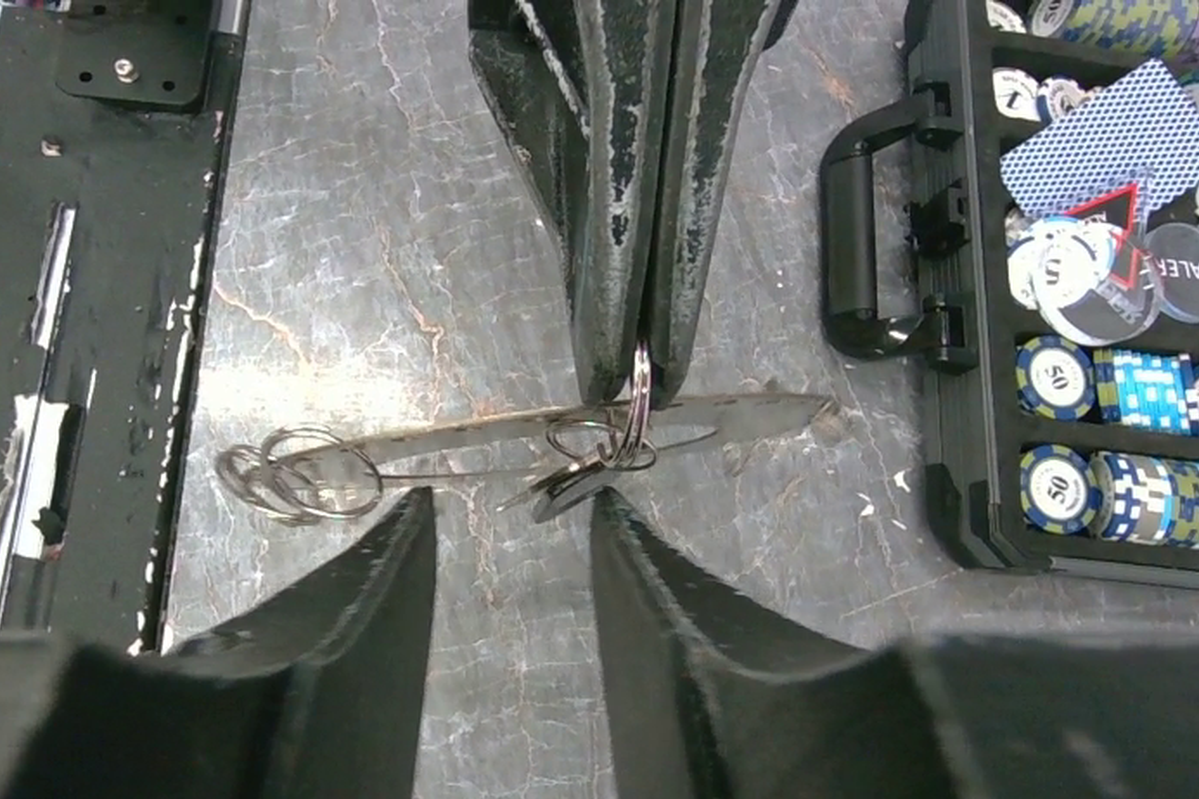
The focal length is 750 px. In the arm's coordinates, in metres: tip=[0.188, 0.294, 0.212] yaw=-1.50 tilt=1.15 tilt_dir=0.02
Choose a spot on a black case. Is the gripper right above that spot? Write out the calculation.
Black case: pixel (969, 327)
Where the gripper would land: (459, 565)
Error right in the picture ≈ 0.231 m
Error up in the picture ≈ 0.108 m
Picture right, in the arm's axes = (cos(yaw), sin(yaw)) = (cos(-1.50), sin(-1.50)) = (0.071, -0.997)
Picture up, in the arm's axes = (-sin(yaw), cos(yaw)) = (0.997, 0.071)
Move = error right * picture right + error up * picture up = 0.231 * (0.071, -0.997) + 0.108 * (0.997, 0.071) = (0.124, -0.223) m
Goal = tip + move = (0.188, 0.294) + (0.124, -0.223) = (0.312, 0.071) m
Length of the move = sqrt(0.124^2 + (-0.223)^2) = 0.255 m
Lined up (within 0.02 m)? 0.255 >= 0.02, so no
